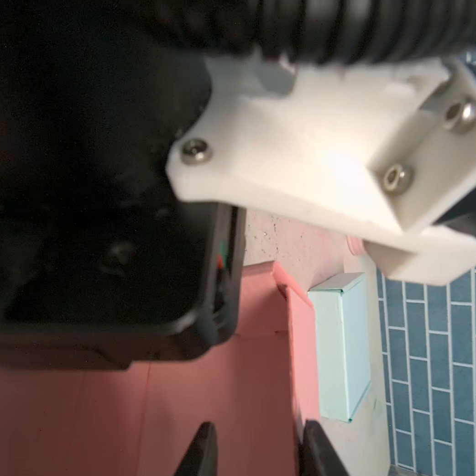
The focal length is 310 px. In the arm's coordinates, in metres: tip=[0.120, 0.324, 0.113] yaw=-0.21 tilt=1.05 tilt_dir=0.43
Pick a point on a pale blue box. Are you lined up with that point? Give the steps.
Pale blue box: pixel (337, 297)
Going straight down, the gripper lands at: (93, 383)
Error right in the image: about 0.268 m
Error up in the image: about 0.033 m
Image right, in the arm's axes = (cos(yaw), sin(yaw)) = (cos(-0.21), sin(-0.21)) = (0.978, -0.208)
Image up, in the arm's axes = (-sin(yaw), cos(yaw)) = (0.208, 0.978)
Move = error right * image right + error up * image up = 0.268 * (0.978, -0.208) + 0.033 * (0.208, 0.978) = (0.269, -0.023) m
New position = tip + move = (0.120, 0.324) + (0.269, -0.023) = (0.389, 0.301) m
Length of the move = sqrt(0.269^2 + (-0.023)^2) = 0.270 m
Lined up (within 0.02 m)? 0.270 >= 0.02, so no
